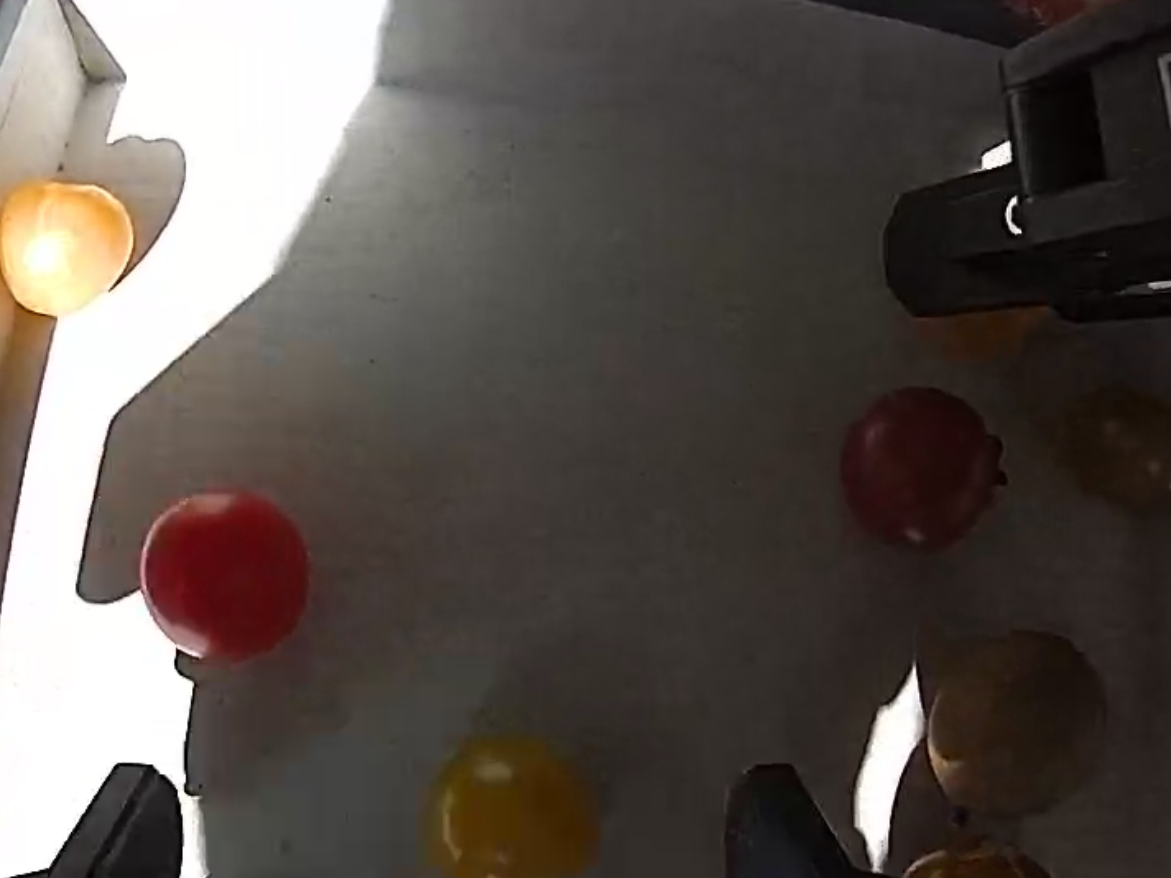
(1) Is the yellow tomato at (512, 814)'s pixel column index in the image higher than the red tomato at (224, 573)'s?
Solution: yes
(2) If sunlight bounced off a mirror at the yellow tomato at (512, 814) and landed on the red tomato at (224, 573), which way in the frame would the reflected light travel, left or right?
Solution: left
